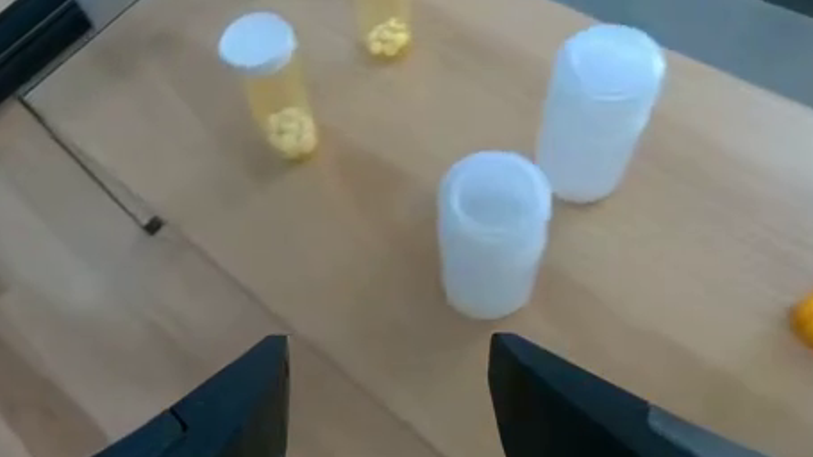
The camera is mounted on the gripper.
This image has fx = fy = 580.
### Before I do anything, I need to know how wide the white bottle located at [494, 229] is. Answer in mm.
My estimate is 32mm.

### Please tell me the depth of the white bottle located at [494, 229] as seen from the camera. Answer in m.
About 0.163m from the camera.

